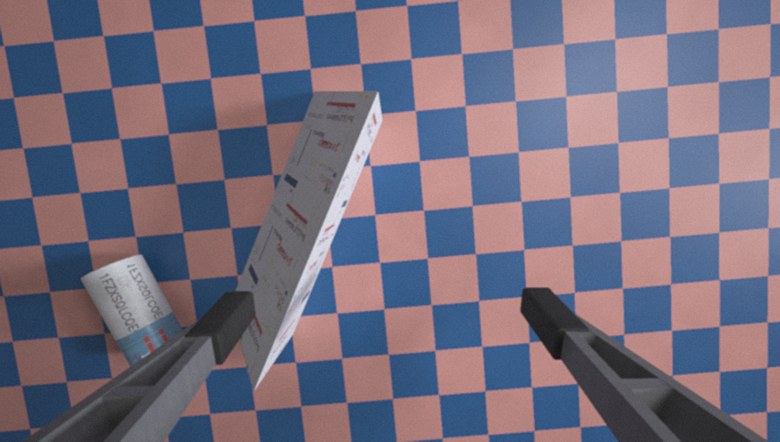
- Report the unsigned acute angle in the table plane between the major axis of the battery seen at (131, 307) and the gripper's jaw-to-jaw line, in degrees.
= 65
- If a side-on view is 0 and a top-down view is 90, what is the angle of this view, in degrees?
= 85
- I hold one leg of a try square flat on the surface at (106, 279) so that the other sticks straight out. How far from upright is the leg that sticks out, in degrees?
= 20
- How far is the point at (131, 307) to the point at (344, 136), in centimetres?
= 13.2
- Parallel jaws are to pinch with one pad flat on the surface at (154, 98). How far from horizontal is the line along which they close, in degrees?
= 90
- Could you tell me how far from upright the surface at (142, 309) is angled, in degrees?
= 42
